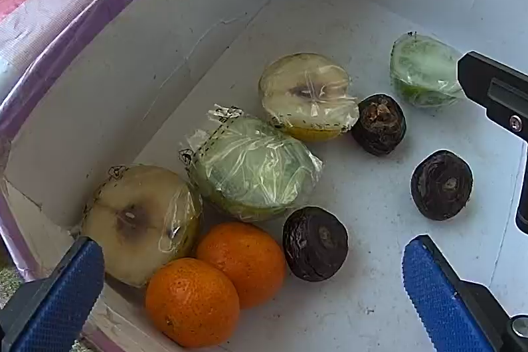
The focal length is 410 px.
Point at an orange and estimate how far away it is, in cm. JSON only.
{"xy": [243, 252], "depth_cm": 18.5}
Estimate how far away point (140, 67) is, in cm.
20.4
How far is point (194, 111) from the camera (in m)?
0.263
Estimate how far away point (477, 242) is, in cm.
23.3
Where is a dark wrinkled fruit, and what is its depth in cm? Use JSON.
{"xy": [379, 129], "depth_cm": 24.6}
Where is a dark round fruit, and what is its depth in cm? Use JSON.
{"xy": [313, 237], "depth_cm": 20.1}
